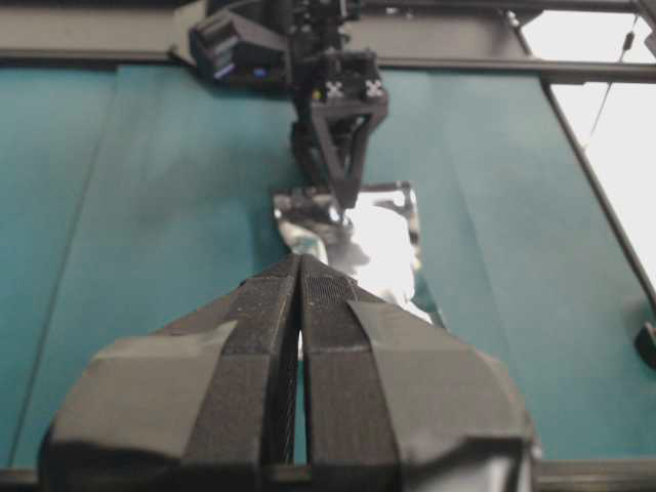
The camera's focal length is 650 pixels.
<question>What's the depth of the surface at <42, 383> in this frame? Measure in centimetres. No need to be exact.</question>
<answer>43 cm</answer>
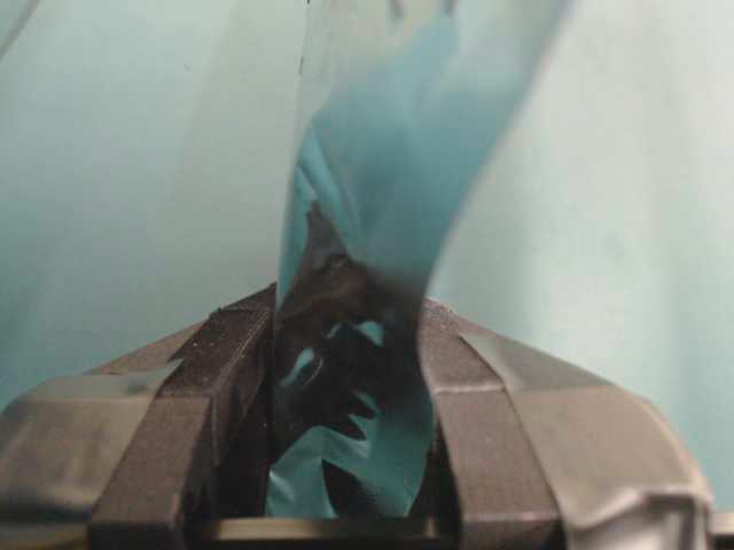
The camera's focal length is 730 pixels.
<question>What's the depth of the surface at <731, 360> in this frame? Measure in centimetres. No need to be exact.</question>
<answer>19 cm</answer>
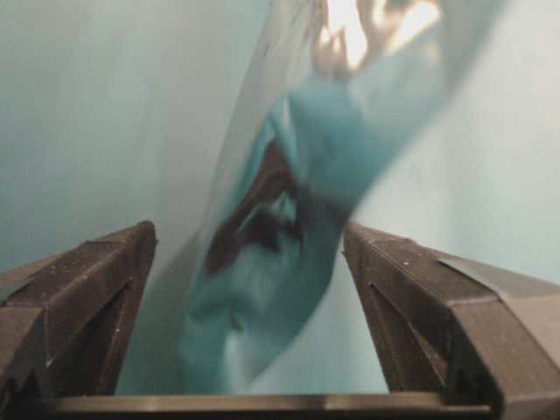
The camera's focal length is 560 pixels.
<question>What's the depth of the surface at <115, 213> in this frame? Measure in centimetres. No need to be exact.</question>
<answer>20 cm</answer>
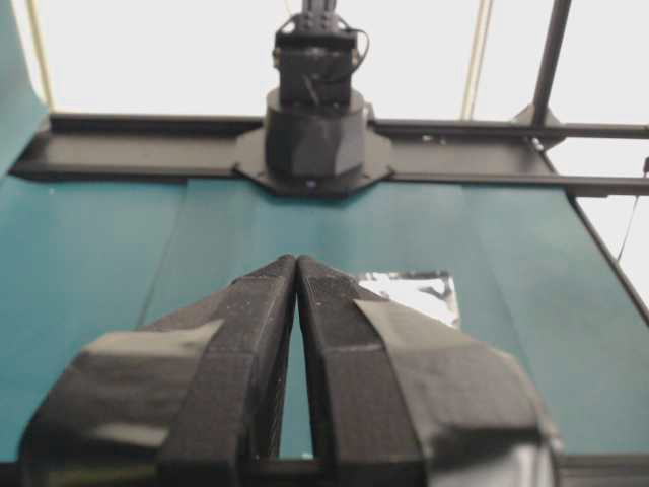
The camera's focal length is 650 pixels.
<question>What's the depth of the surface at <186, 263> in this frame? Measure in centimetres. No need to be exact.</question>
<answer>64 cm</answer>
